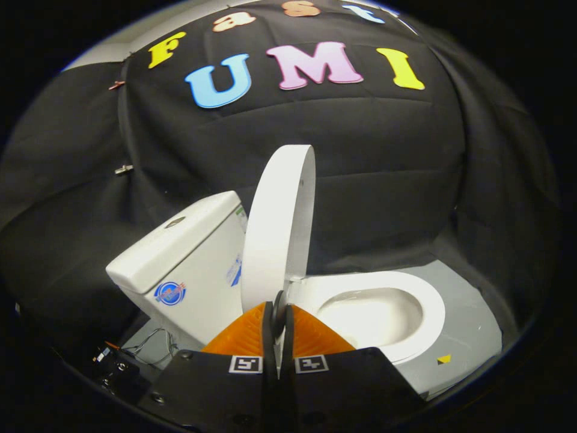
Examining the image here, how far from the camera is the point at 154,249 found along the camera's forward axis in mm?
231

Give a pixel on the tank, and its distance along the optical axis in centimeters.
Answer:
(185,258), 28.1 centimeters

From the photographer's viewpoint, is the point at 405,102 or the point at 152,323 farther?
the point at 152,323

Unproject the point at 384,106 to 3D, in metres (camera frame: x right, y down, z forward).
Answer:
(0.424, -0.552, 0.656)

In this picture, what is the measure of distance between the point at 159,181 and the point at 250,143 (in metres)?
0.565

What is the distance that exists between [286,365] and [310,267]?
3.438ft

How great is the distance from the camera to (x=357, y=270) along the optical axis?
103.4 centimetres

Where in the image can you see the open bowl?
(371,316)

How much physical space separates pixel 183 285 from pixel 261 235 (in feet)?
0.693

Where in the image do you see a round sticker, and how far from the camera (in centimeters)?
[169,293], 22.4 centimeters

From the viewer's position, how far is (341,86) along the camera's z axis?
63.8 cm

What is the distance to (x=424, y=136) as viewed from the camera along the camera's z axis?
27.16 inches

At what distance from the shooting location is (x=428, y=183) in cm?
79.8

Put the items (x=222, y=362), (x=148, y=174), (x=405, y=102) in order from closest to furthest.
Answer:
(x=222, y=362) → (x=405, y=102) → (x=148, y=174)

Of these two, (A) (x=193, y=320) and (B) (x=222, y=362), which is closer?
(B) (x=222, y=362)

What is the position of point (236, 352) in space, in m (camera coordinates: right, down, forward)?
(-0.025, 0.076, 0.072)

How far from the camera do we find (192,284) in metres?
0.276

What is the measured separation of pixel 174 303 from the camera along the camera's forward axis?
0.225 metres

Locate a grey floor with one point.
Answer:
(467, 337)

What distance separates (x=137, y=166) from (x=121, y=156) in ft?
0.446

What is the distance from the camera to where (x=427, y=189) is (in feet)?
2.675
